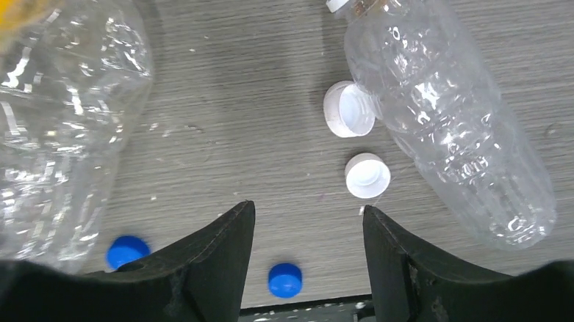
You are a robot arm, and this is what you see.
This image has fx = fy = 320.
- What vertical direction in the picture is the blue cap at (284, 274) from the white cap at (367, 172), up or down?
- Down.
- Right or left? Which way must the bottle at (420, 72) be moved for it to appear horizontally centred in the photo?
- Left.
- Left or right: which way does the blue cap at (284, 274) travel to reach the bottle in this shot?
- Right.
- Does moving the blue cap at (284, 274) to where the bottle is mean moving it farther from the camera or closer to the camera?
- Closer.
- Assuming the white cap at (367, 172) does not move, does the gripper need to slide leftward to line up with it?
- Nope.
